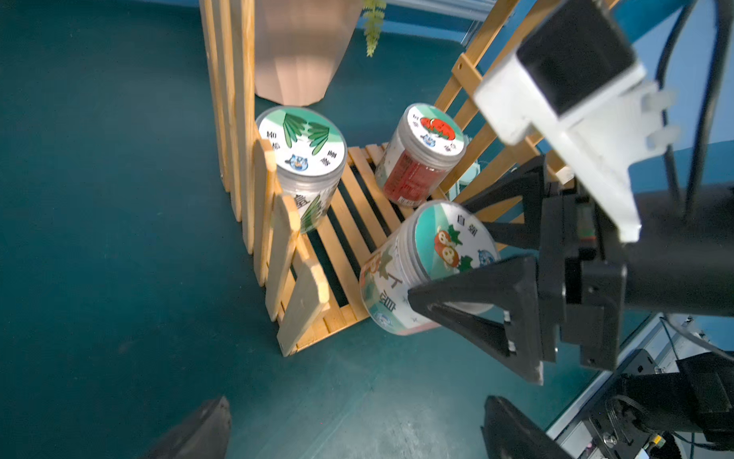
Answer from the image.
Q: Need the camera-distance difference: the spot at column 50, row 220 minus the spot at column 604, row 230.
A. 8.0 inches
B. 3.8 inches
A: B. 3.8 inches
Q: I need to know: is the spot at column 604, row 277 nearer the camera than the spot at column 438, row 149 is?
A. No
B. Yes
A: B. Yes
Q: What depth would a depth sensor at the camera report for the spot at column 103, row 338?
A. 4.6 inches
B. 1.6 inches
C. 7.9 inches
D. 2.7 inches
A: C. 7.9 inches
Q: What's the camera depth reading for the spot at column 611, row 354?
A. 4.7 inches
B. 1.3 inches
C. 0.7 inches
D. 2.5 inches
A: A. 4.7 inches
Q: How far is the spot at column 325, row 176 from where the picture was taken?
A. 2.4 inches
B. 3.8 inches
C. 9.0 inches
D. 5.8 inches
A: C. 9.0 inches
